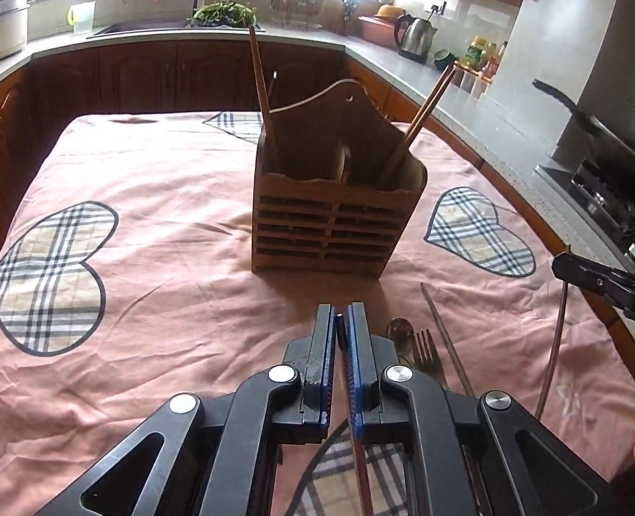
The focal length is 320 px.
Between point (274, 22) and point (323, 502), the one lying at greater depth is point (274, 22).
